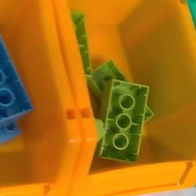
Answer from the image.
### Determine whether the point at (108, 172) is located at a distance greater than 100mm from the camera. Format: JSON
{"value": true}

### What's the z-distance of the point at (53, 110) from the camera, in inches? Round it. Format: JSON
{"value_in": 8}

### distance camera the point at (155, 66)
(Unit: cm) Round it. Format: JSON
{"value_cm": 30}

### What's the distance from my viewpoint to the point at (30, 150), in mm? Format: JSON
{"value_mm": 237}

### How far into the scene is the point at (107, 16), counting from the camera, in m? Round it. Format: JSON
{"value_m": 0.32}

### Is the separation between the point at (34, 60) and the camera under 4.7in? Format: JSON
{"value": false}

